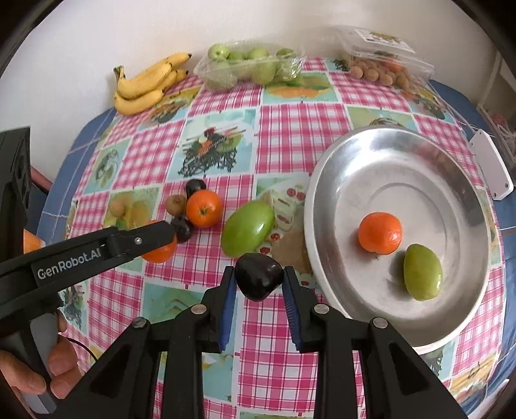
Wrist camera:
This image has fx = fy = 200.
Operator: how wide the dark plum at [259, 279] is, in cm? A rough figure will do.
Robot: I'd estimate 3 centimeters.
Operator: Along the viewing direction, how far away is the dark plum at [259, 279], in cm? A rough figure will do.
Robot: Roughly 10 centimeters from the viewpoint.
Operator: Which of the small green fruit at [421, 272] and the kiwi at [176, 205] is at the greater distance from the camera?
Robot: The kiwi, by depth.
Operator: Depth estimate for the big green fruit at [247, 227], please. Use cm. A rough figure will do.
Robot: About 16 centimeters.
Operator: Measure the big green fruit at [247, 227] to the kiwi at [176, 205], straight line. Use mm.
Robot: About 90 millimeters, straight-line.
